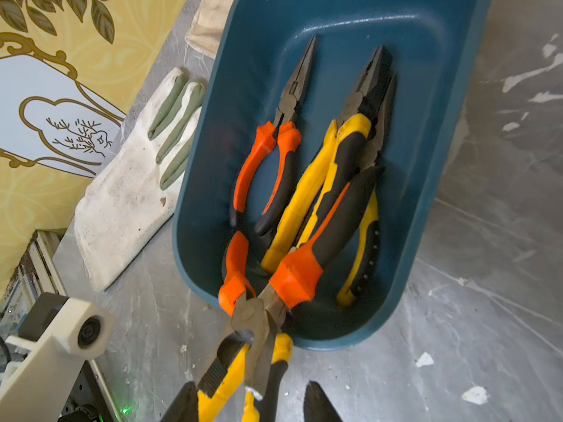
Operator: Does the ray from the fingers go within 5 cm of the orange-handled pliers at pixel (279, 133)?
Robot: No
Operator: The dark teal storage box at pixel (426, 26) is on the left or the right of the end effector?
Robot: Right
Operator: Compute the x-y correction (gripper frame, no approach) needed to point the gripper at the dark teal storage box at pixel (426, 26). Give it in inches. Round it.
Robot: 5 in right, 5 in up
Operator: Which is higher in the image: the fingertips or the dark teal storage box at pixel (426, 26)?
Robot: The dark teal storage box at pixel (426, 26)
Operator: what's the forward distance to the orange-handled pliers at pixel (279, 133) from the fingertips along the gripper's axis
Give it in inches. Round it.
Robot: 7 in
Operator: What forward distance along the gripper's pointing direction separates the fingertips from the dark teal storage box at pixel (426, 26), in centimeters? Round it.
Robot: 18 cm
